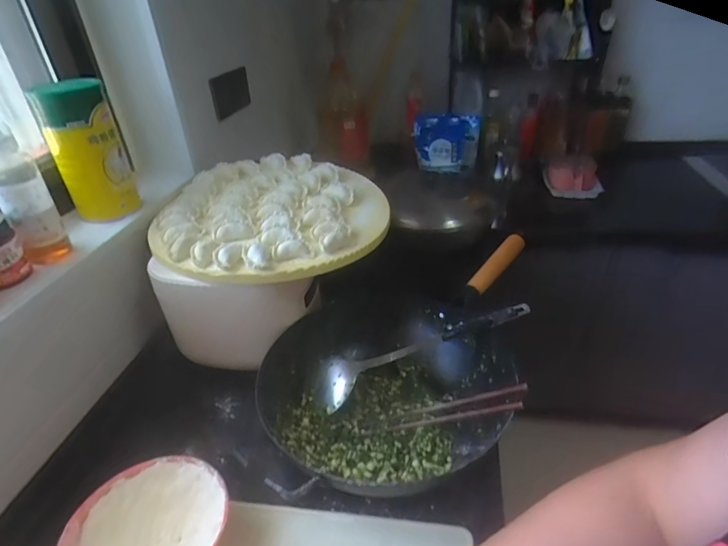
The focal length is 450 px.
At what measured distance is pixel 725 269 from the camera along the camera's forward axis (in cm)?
112.6

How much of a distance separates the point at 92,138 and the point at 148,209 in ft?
0.446

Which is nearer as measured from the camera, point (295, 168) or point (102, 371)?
point (102, 371)

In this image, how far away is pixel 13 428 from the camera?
0.604 metres

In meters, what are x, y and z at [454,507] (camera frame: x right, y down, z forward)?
(0.107, 0.277, 0.535)

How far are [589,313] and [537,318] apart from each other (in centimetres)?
13.6

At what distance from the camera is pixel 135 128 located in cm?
87.8

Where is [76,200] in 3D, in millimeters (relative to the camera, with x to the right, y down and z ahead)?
(-470, -118, 738)

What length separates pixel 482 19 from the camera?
1.220 m

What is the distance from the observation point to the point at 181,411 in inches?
27.56

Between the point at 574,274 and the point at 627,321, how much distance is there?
230 mm

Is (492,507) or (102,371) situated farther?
(102,371)

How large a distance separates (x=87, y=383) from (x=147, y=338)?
0.330 ft

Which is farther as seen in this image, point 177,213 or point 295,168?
point 295,168

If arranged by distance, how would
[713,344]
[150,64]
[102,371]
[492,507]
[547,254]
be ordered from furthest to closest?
1. [713,344]
2. [547,254]
3. [150,64]
4. [102,371]
5. [492,507]

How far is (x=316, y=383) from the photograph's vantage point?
2.191 ft

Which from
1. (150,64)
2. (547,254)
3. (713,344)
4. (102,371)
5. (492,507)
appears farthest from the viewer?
(713,344)

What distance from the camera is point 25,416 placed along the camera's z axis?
0.614 m

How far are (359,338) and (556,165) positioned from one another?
0.913m

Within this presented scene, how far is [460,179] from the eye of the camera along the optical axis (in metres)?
1.062

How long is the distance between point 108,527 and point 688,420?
1.512m

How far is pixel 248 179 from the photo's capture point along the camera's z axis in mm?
851

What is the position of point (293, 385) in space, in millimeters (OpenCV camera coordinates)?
(-106, 169, 681)
